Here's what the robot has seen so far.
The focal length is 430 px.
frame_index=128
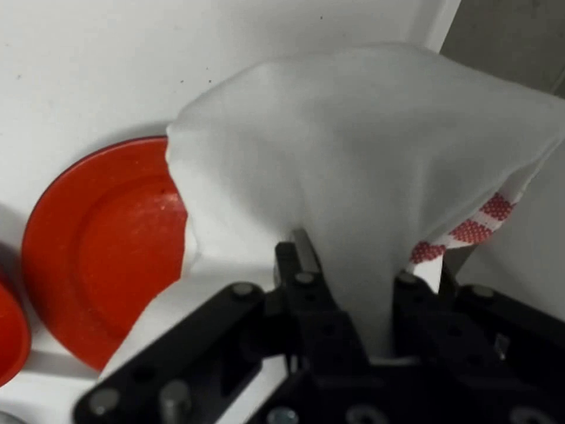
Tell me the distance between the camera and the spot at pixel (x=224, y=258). 171 millimetres
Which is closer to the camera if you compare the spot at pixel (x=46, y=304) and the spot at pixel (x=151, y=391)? the spot at pixel (x=151, y=391)
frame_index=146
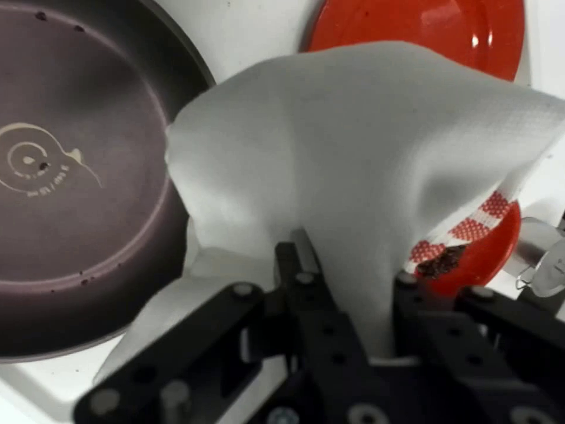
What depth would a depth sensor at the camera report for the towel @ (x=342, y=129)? 153 millimetres
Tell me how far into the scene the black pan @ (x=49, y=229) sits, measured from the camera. 365 millimetres
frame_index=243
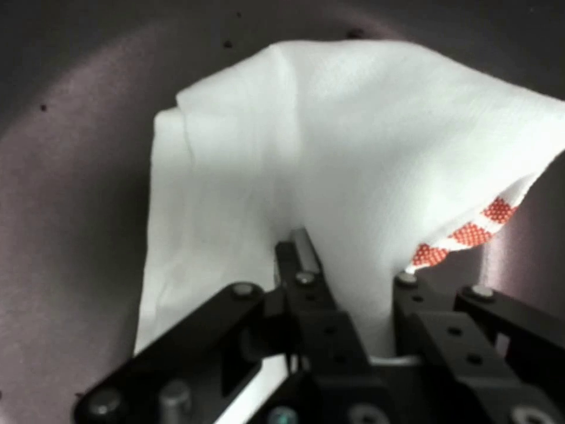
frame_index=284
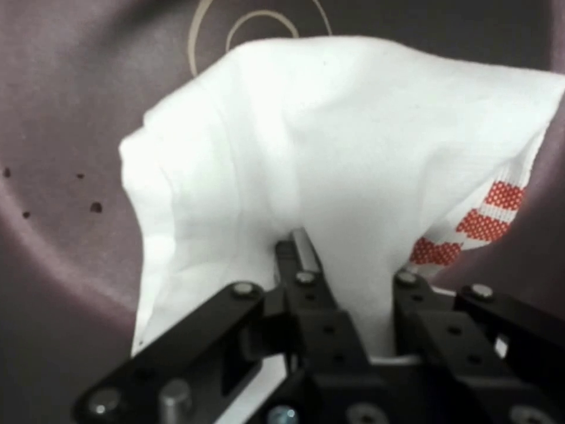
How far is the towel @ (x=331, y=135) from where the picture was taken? 147 millimetres
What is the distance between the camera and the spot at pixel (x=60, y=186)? 175 millimetres
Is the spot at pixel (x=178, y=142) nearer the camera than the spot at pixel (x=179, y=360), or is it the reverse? the spot at pixel (x=179, y=360)
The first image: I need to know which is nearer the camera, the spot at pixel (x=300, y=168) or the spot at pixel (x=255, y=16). the spot at pixel (x=300, y=168)
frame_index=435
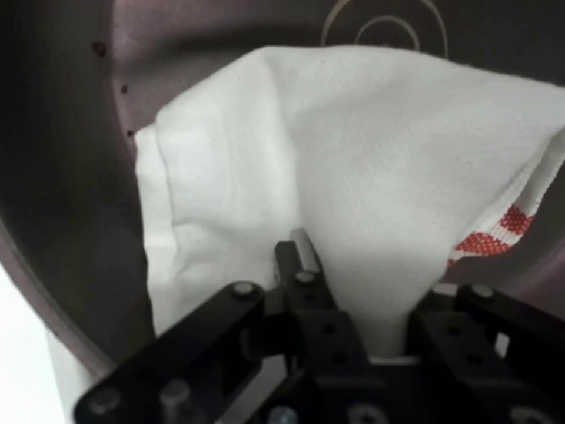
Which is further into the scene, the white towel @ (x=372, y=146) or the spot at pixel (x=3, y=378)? the spot at pixel (x=3, y=378)
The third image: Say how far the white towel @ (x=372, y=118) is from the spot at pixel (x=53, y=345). 150 millimetres
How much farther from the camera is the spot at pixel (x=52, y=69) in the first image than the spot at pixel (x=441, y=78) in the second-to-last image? 161 millimetres
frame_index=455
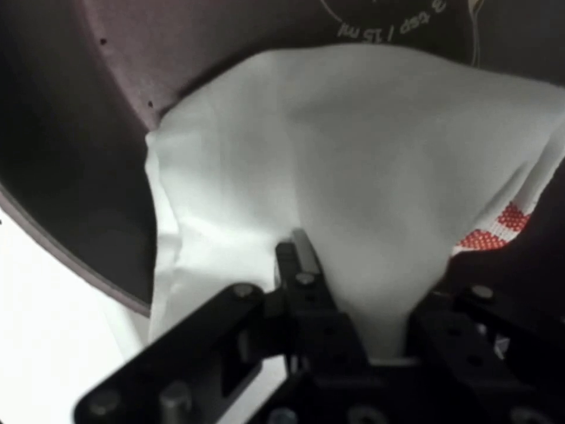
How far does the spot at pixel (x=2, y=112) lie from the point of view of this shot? 143 millimetres
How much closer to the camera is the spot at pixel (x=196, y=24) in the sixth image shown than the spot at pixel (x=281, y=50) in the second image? 217 millimetres
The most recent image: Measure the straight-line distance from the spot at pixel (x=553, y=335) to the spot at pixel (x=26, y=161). 169 millimetres
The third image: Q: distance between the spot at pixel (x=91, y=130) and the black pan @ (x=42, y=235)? 44 millimetres
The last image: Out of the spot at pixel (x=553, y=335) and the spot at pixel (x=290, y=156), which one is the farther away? the spot at pixel (x=290, y=156)
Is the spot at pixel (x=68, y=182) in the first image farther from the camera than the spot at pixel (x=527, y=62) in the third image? yes
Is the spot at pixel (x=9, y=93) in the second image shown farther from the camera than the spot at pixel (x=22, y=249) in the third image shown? yes
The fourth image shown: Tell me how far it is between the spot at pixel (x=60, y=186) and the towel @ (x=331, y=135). 114 millimetres
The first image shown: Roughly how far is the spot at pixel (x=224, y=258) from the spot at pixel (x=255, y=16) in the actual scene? 213 millimetres
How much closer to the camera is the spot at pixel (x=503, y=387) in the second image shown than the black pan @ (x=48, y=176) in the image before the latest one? 73 millimetres
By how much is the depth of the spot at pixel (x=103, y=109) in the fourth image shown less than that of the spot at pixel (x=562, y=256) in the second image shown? 402 millimetres
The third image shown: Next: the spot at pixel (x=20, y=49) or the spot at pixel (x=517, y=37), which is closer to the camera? the spot at pixel (x=20, y=49)
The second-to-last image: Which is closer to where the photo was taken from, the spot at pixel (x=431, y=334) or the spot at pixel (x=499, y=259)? the spot at pixel (x=431, y=334)
